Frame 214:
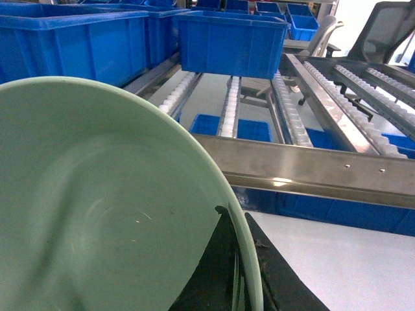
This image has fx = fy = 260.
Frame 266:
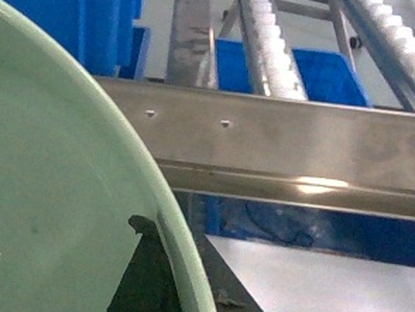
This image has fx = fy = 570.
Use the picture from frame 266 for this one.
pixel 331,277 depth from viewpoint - 57.0 centimeters.
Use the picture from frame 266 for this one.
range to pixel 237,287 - 8.3 centimeters.
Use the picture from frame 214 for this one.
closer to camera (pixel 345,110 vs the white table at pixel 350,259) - The white table at pixel 350,259.
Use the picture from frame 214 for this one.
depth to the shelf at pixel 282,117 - 64.9 centimeters.
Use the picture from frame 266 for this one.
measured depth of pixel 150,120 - 44.5 centimeters.
